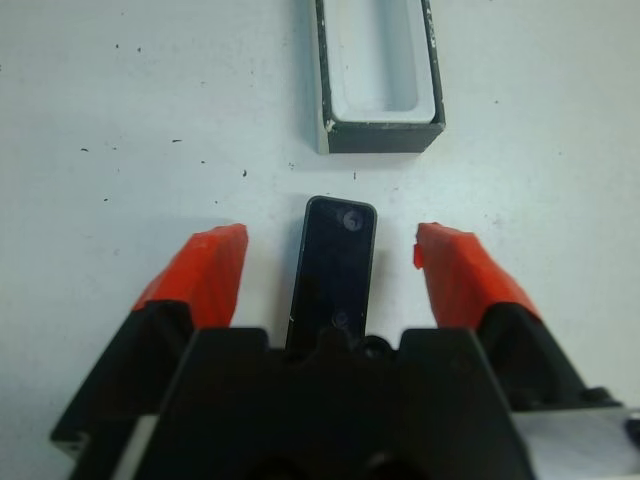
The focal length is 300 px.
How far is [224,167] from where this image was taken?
0.122 m

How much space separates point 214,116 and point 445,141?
0.334 feet

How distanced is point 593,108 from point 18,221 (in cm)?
26.1

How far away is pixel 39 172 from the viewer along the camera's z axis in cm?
11.2

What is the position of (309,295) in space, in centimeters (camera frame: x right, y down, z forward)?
(-0.7, 1.3, 10.7)

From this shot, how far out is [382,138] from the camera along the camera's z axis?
0.393 feet

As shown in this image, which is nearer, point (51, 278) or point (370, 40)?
point (51, 278)

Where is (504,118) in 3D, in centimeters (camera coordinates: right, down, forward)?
(8.3, -6.7, 14.1)

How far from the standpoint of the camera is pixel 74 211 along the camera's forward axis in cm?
11.3

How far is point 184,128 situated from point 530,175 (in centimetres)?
15.5

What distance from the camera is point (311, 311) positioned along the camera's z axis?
0.348 feet

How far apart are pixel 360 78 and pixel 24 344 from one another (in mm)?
169

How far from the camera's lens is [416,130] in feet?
0.377

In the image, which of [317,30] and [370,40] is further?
[370,40]

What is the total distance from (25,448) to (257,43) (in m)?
0.182

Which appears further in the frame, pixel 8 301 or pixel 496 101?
pixel 496 101

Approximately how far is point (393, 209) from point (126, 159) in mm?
110

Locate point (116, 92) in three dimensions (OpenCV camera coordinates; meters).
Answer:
(-0.087, -0.068, 0.121)

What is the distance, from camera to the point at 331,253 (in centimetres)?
10.9

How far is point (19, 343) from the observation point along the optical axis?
0.104 m

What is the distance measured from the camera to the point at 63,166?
114 millimetres
